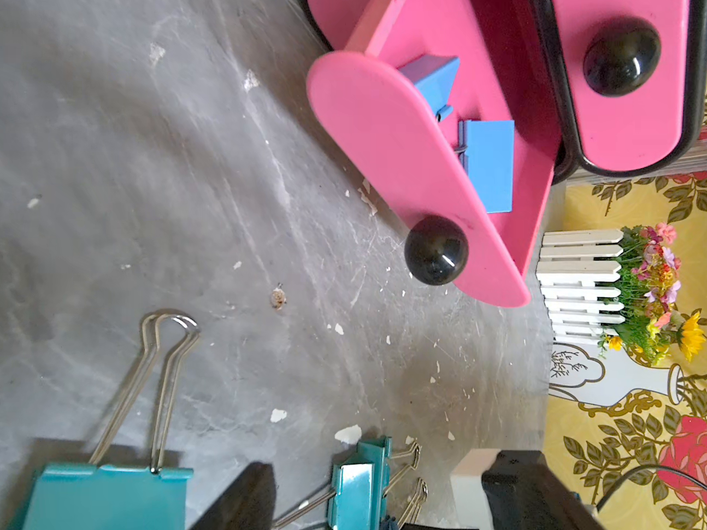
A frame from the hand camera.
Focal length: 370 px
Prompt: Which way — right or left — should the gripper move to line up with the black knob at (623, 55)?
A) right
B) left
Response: A)

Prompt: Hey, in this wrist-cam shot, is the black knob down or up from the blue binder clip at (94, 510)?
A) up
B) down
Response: A)

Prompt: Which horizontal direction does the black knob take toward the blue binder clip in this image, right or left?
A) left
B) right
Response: A)

